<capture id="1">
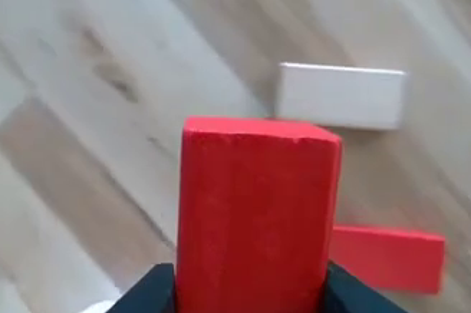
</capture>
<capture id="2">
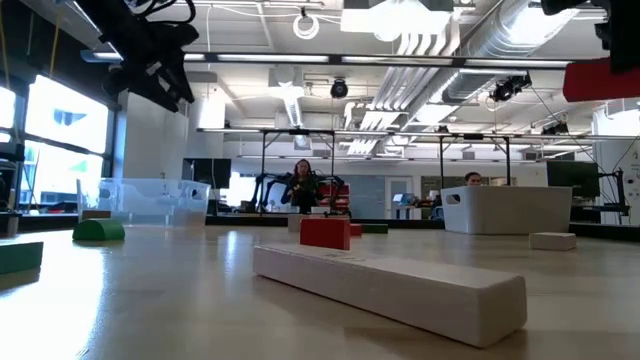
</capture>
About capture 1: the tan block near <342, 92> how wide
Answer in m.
0.031 meters

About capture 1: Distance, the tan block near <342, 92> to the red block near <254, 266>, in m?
0.179 meters

